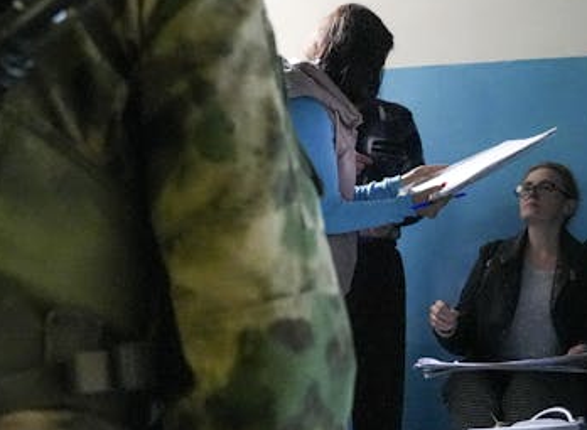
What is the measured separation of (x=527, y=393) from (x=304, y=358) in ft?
8.53

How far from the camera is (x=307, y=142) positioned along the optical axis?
6.92 ft

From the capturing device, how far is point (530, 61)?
13.2ft

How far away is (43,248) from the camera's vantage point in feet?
2.33

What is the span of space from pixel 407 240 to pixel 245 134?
3358 millimetres

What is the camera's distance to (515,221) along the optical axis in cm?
397

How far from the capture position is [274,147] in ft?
2.45

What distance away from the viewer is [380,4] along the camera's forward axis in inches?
165

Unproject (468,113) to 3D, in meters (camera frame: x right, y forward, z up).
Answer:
(0.53, 4.08, 0.31)

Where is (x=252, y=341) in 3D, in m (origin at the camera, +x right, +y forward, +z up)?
(-0.02, 0.71, -0.07)

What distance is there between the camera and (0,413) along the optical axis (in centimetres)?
69

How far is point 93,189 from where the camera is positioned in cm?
74

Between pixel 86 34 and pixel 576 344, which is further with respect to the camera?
pixel 576 344

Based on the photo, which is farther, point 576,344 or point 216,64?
point 576,344

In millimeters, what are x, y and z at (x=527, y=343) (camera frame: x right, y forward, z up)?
(603, 3466, -331)

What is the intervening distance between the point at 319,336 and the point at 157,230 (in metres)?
0.11

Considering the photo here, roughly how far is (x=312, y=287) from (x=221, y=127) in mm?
102

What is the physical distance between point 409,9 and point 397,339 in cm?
125

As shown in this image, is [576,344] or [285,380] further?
[576,344]

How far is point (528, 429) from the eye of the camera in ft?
8.98

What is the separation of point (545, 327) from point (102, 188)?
2.84 m
